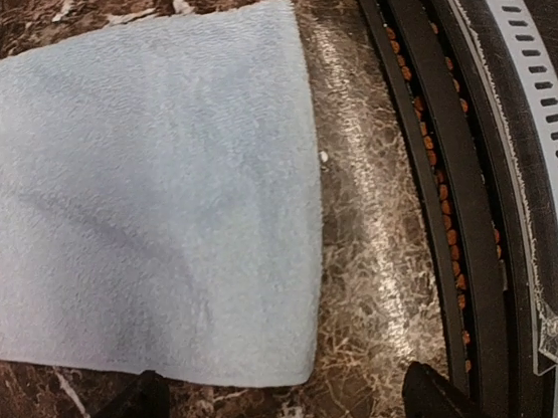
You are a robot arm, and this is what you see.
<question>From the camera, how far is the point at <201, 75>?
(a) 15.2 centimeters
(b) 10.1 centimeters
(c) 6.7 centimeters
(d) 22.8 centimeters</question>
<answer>(a)</answer>
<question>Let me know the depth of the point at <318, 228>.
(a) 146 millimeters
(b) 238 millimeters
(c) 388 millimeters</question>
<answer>(a)</answer>
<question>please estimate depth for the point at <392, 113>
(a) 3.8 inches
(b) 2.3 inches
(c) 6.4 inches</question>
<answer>(c)</answer>
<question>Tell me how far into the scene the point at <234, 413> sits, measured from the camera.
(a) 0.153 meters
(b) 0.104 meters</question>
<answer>(a)</answer>
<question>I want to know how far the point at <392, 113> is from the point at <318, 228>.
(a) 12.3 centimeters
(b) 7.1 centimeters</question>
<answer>(b)</answer>
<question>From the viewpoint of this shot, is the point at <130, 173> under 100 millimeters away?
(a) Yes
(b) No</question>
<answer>(b)</answer>
